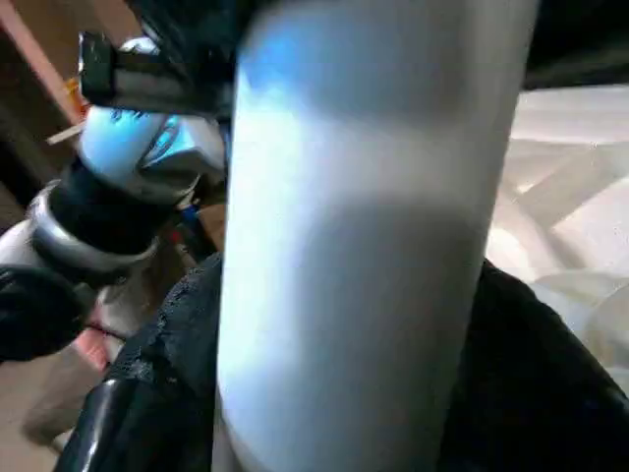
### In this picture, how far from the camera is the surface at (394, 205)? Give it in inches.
around 2.0 inches

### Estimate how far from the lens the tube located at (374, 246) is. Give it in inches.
around 2.1 inches

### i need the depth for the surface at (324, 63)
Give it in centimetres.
around 4.8 centimetres

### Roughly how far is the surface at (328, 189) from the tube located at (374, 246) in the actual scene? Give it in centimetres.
around 1.0 centimetres

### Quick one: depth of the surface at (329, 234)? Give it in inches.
around 2.1 inches

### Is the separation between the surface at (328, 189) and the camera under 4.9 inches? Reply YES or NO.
YES

